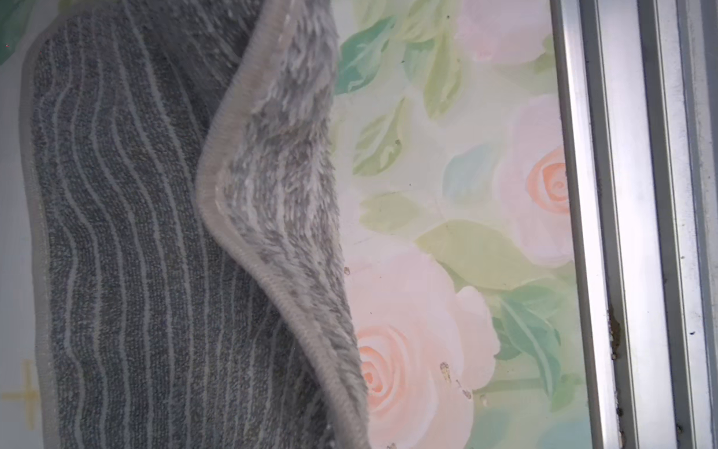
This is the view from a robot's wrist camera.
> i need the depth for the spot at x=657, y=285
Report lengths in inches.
7.4 inches.
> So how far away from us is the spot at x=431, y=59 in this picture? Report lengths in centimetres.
20.3 centimetres.
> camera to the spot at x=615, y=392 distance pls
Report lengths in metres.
0.182 metres.
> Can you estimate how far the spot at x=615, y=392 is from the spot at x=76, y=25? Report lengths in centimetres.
31.5 centimetres.
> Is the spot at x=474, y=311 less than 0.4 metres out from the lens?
Yes.
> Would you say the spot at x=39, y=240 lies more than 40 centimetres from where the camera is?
No.
